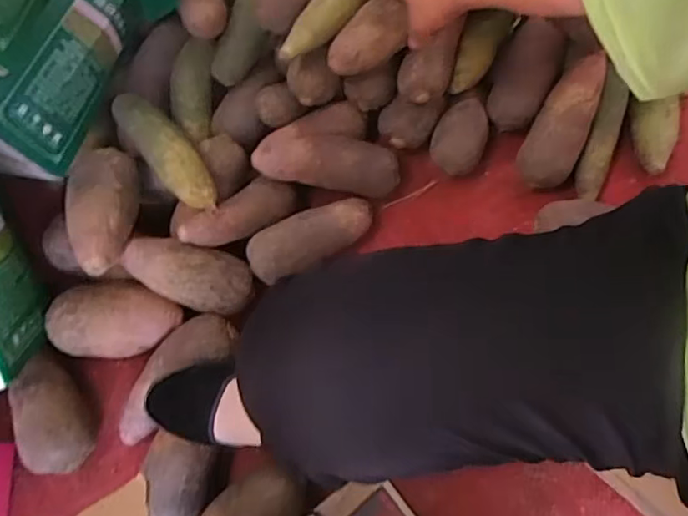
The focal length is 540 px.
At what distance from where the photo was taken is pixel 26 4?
643 millimetres

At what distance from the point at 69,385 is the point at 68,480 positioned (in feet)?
0.378

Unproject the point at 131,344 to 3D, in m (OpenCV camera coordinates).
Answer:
(-0.257, 0.105, 0.673)

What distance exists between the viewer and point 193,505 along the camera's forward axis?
61.6cm

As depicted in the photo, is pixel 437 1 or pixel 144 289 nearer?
pixel 437 1

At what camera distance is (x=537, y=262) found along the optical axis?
0.315 meters

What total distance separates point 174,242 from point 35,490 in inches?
13.56

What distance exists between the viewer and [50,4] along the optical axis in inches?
26.62

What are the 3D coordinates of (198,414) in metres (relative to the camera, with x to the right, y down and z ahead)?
(-0.157, 0.169, 0.595)

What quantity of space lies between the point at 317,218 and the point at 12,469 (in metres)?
0.485

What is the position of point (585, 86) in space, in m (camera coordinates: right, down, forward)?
(0.308, -0.219, 0.673)

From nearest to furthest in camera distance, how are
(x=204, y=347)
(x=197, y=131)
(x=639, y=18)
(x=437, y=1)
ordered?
(x=639, y=18) < (x=437, y=1) < (x=204, y=347) < (x=197, y=131)

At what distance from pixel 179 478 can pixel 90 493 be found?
0.162 meters

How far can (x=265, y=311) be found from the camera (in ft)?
0.946

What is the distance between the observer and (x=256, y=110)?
74.3 cm

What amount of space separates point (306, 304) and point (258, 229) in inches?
17.28

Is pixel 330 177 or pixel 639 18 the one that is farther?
pixel 330 177

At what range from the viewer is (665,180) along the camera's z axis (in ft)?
2.384

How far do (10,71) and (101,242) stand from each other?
21.3 centimetres

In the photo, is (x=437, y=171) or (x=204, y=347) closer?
(x=204, y=347)

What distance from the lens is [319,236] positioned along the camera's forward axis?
693 mm

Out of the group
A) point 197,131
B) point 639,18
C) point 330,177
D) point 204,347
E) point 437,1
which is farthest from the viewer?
point 197,131

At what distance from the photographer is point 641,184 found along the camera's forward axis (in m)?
0.730
